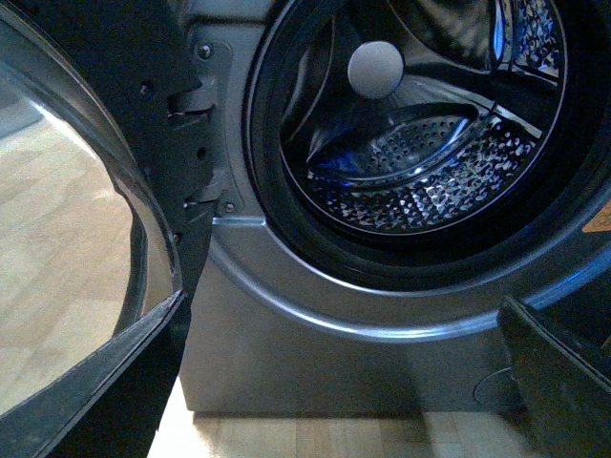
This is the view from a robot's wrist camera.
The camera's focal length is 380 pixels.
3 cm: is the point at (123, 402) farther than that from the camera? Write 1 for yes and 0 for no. 1
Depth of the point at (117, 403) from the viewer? approx. 6.9 cm
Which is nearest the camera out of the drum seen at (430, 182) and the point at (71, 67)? the point at (71, 67)
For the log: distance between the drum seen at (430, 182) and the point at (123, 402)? approx. 77.0 cm
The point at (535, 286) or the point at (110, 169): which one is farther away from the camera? the point at (535, 286)
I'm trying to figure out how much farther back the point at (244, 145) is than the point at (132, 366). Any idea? approx. 28.3 cm
